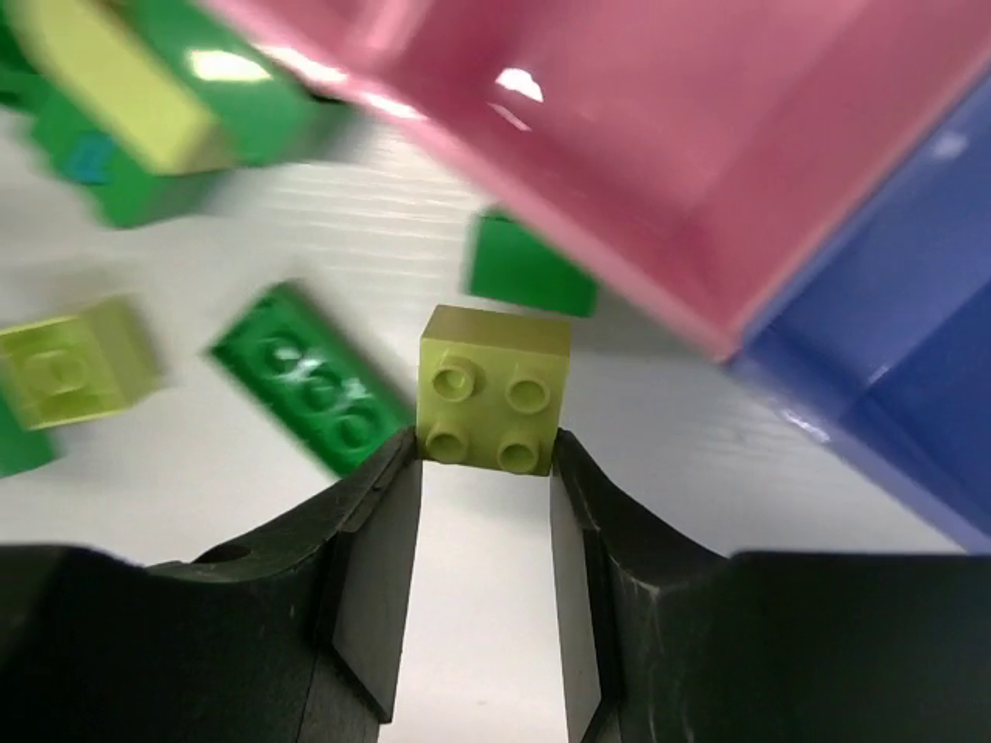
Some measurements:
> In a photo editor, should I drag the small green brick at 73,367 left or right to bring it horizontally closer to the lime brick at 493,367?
Right
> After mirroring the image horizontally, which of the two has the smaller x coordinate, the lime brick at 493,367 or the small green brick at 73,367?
The lime brick
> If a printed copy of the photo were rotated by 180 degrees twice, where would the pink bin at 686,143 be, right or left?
Right
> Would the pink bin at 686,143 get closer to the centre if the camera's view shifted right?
Yes
